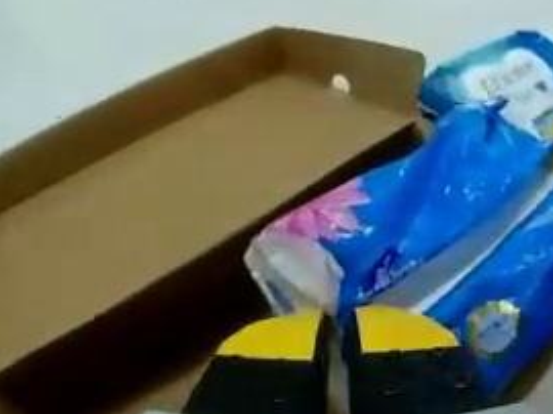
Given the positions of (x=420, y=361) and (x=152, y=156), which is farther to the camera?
(x=152, y=156)

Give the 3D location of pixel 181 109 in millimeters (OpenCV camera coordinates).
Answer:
(-75, -73, 327)

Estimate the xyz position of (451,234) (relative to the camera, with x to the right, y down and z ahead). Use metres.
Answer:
(0.054, 0.010, 0.127)

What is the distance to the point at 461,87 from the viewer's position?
1.053 feet

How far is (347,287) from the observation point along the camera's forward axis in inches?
4.74

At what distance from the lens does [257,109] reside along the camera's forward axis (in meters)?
0.312

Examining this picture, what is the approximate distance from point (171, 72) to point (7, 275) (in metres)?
0.189

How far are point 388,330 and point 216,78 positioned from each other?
276 mm

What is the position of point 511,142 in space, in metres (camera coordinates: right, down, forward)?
(0.087, -0.021, 0.143)

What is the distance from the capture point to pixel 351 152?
0.232 meters

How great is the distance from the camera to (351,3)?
1.377ft

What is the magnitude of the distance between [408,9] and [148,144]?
1.022ft

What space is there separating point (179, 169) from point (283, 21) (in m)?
0.218

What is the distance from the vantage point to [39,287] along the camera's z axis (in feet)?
0.696

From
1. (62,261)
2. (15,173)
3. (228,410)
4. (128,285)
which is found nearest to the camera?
(228,410)

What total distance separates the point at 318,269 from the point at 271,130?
0.570ft

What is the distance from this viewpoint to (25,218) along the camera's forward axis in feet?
0.891

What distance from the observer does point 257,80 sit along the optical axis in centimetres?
34.9

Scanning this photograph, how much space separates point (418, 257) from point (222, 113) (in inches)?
9.01

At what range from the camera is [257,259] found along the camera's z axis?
0.130 meters

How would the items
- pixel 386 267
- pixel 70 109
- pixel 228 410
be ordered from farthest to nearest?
1. pixel 70 109
2. pixel 386 267
3. pixel 228 410

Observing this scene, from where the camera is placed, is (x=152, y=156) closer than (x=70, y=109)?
Yes

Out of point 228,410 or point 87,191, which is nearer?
point 228,410
